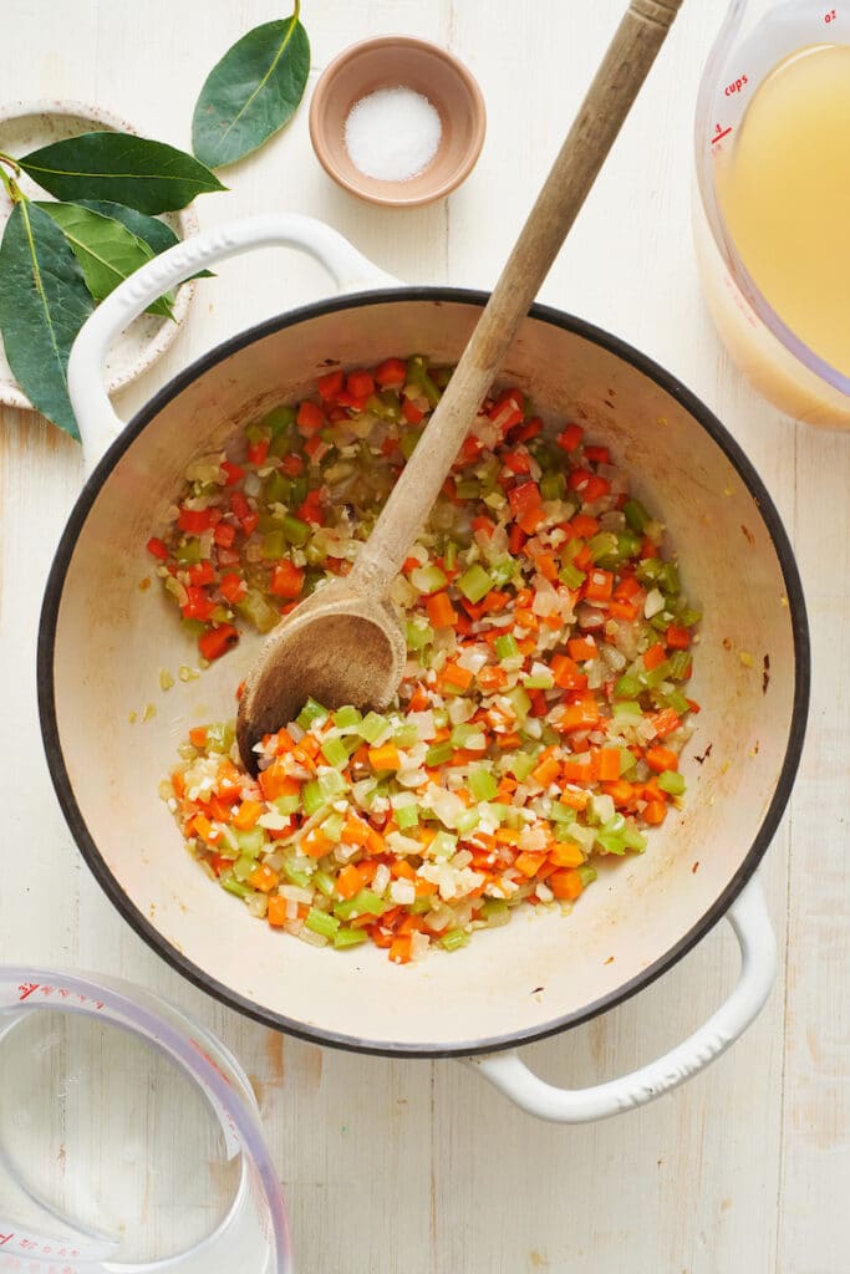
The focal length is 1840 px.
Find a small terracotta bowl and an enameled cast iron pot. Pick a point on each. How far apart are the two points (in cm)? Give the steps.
Small terracotta bowl: pixel (392, 74), depth ≈ 70.0 cm
Enameled cast iron pot: pixel (147, 637), depth ≈ 68.7 cm
Offset across the image ≈ 23.3 cm
Depth offset = 70.0 - 68.7 = 1.3 cm
Total distance = √(offset across the image² + depth offset²) = √(23.3² + 1.3²) = 23.3 cm
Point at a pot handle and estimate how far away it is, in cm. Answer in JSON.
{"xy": [174, 274], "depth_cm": 60.9}
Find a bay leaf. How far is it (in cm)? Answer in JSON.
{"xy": [120, 172], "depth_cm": 69.0}
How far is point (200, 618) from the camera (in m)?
0.693
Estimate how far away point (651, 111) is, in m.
0.707
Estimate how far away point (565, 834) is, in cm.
67.4
